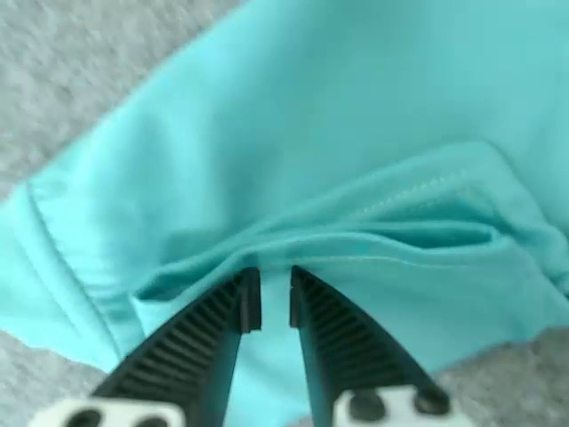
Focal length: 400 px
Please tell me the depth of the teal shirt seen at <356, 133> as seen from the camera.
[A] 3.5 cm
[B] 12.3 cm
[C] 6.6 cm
[B]
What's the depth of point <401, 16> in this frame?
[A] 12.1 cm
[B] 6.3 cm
[A]
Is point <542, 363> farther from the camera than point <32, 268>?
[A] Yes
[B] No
[A]
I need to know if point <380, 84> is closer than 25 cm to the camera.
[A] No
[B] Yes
[B]
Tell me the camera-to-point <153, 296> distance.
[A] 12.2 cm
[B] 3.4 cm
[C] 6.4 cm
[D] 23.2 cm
[A]
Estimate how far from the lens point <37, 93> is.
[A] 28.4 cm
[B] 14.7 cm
[B]
